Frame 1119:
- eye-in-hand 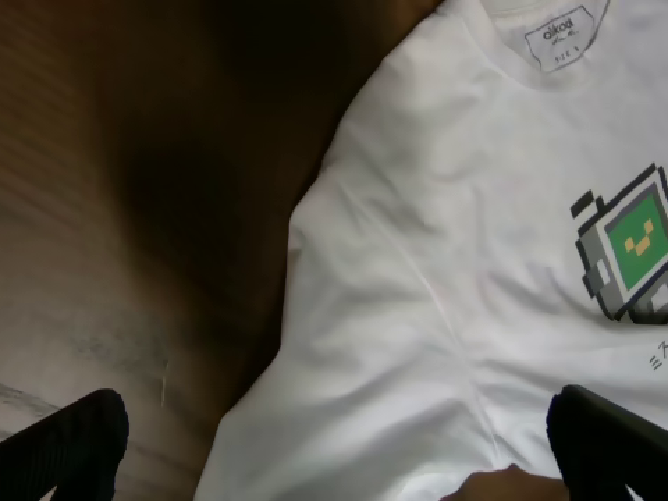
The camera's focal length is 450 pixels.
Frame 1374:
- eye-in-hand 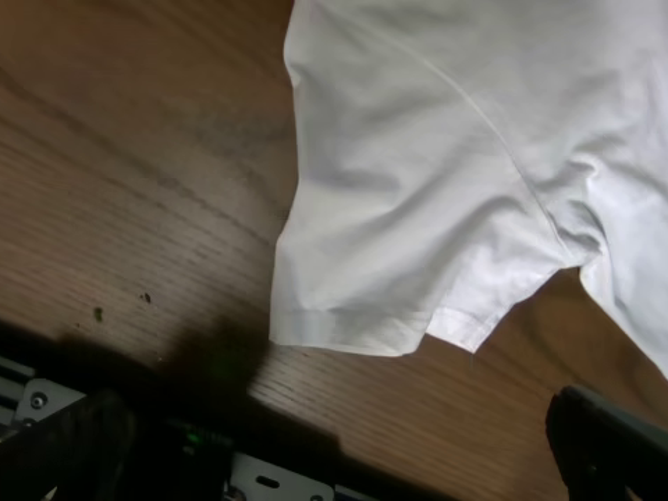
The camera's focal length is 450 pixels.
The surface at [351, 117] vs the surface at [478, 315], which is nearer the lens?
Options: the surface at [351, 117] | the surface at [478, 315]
the surface at [351, 117]
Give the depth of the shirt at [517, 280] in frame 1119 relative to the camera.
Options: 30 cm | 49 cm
30 cm
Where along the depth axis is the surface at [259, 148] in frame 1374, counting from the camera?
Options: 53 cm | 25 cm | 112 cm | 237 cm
25 cm
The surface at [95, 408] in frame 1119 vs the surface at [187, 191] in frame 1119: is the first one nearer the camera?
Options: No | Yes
Yes
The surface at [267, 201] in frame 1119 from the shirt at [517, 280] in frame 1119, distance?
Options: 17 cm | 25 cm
17 cm
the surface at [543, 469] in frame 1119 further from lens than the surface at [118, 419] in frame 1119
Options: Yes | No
Yes
